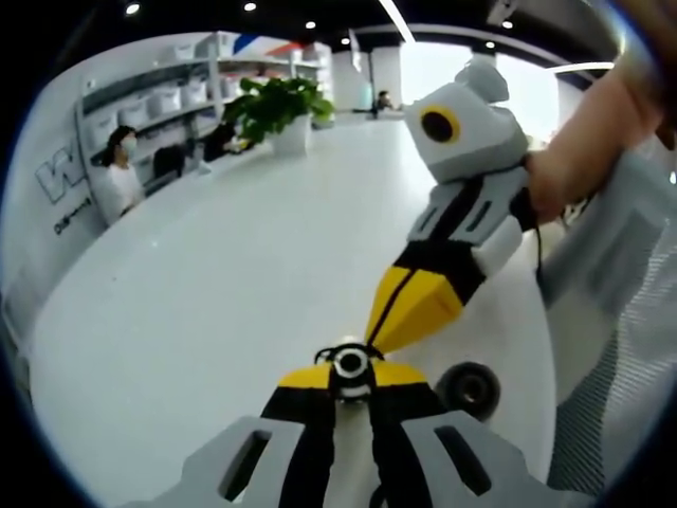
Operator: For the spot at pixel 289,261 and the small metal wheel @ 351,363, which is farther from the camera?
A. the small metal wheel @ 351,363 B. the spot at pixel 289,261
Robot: B
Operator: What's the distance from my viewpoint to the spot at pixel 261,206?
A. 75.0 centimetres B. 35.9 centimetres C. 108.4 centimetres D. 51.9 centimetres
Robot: B
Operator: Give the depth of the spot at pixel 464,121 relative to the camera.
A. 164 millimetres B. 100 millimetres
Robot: B
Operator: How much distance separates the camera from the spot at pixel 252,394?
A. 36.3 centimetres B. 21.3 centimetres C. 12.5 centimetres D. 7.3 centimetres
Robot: C
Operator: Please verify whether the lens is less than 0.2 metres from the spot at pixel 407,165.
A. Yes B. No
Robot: B
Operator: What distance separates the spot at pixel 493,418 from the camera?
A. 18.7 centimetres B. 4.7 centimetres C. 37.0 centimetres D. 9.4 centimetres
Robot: D
